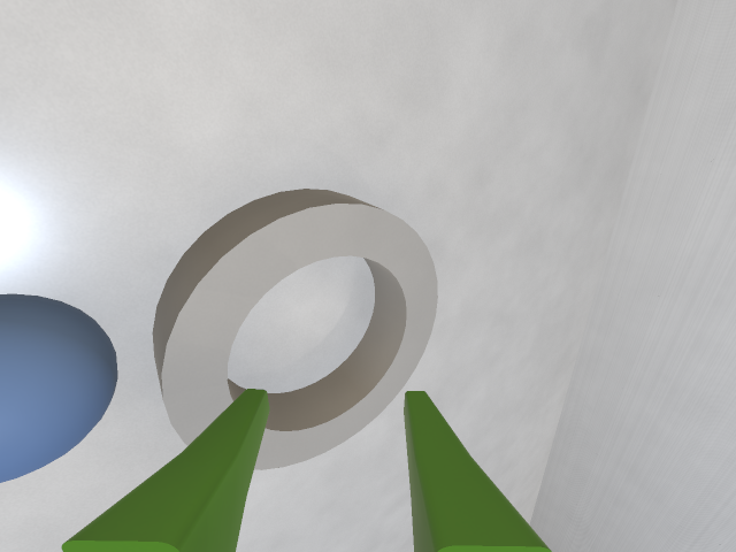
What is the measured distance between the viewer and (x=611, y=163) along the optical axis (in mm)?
257

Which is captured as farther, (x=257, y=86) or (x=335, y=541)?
(x=335, y=541)

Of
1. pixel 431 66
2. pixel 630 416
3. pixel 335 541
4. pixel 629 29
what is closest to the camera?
pixel 431 66

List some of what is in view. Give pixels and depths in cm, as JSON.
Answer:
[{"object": "ball", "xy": [50, 381], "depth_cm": 7.4}]

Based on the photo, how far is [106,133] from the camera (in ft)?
0.306

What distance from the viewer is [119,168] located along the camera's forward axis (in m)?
0.098

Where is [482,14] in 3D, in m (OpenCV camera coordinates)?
(0.047, -0.108, 0.145)

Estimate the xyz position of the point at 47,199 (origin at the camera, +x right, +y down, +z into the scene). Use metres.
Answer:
(-0.083, -0.020, 0.092)

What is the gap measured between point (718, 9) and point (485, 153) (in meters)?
0.405

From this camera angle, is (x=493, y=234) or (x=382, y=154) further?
(x=493, y=234)

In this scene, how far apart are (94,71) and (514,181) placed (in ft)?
0.618

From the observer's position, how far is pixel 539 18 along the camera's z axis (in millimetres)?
164

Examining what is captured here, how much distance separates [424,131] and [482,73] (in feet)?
0.128

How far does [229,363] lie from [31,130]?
93 mm

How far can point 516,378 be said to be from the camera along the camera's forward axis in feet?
1.022

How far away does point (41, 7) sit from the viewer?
0.079 metres

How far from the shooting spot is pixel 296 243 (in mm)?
110

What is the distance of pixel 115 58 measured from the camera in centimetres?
8.9
